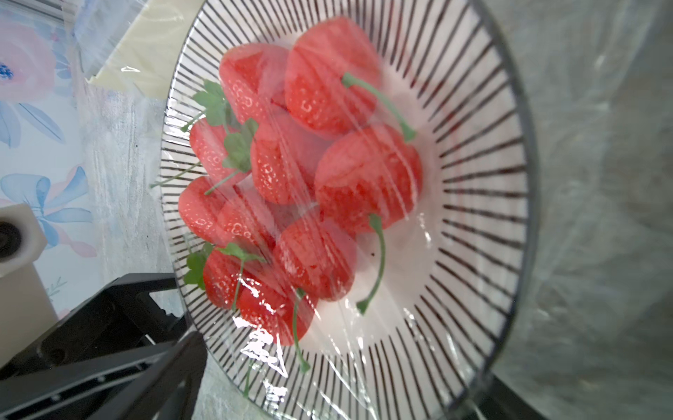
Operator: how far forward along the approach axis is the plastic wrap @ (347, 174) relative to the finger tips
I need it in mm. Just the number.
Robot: 21
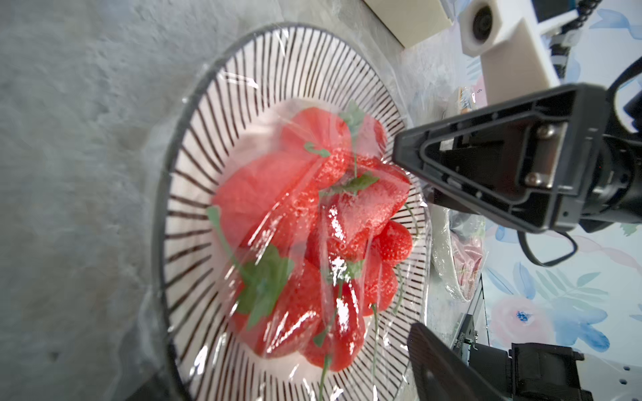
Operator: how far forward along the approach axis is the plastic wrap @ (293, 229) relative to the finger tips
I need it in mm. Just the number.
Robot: 16
